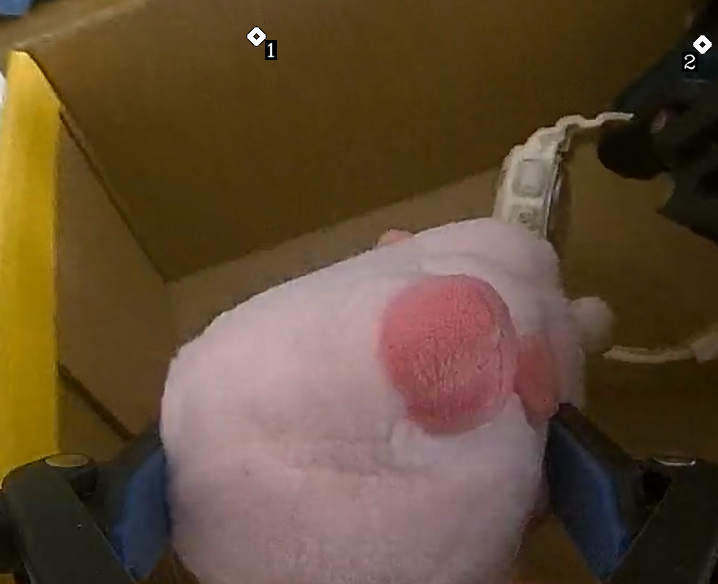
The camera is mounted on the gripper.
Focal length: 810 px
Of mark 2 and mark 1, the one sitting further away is mark 1.
